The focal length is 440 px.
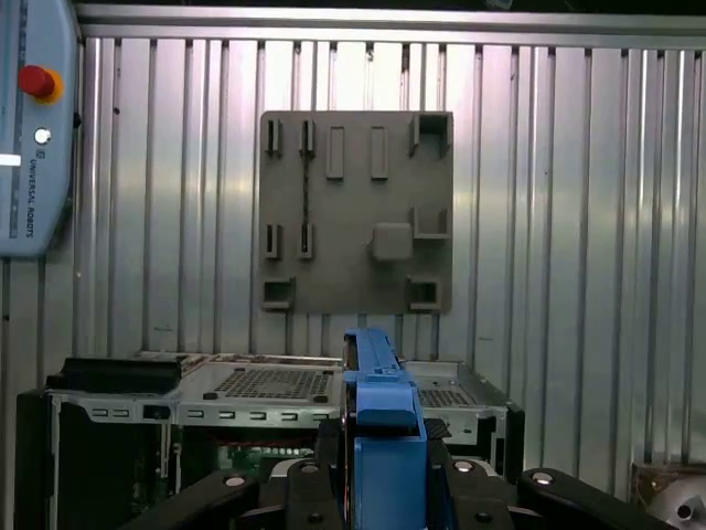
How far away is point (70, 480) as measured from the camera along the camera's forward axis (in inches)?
13.08

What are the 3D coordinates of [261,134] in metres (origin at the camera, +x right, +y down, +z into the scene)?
(-0.092, -0.142, 0.457)

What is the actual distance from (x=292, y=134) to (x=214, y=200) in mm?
112

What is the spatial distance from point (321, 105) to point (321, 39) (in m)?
0.074

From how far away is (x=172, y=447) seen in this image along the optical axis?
0.406 m

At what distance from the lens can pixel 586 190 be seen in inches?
18.80

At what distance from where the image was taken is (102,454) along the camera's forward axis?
38.6 cm

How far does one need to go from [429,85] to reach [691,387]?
17.19 inches

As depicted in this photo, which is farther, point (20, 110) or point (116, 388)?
point (20, 110)

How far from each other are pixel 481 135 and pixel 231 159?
276 mm

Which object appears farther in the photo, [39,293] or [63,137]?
[39,293]

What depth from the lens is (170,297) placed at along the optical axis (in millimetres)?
483

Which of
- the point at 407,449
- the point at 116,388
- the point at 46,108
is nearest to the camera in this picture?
the point at 407,449

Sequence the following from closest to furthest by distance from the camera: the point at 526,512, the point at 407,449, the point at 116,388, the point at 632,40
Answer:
1. the point at 526,512
2. the point at 407,449
3. the point at 116,388
4. the point at 632,40

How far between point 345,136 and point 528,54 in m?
0.221

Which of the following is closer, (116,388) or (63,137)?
(116,388)

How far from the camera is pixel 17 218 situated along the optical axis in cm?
44.8

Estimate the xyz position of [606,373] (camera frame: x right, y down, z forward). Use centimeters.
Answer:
(28.0, 11.4, 47.5)

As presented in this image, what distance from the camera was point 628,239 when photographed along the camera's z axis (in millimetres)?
475

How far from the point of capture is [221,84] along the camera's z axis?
0.482m

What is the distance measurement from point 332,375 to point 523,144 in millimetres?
321

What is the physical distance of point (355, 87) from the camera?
0.479 meters

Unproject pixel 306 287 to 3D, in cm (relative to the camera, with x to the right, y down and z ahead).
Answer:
(-4.7, 1.9, 47.2)
